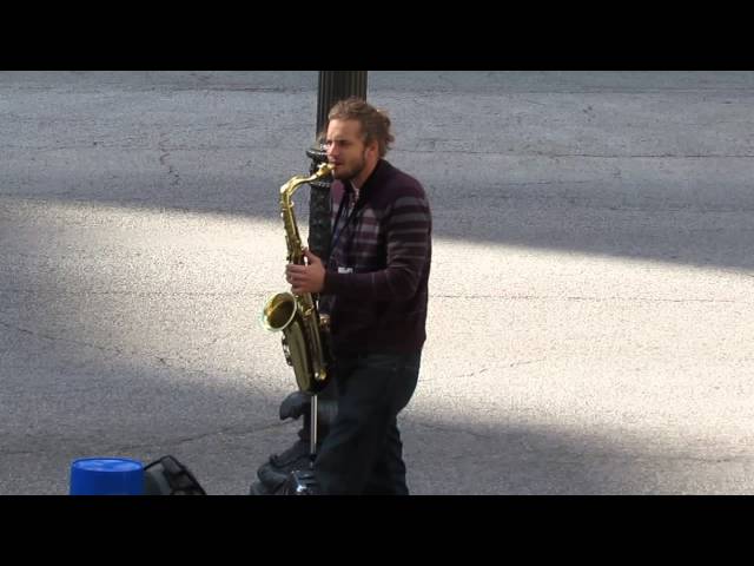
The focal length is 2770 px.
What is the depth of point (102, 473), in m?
10.703
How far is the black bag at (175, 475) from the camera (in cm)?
1121.1
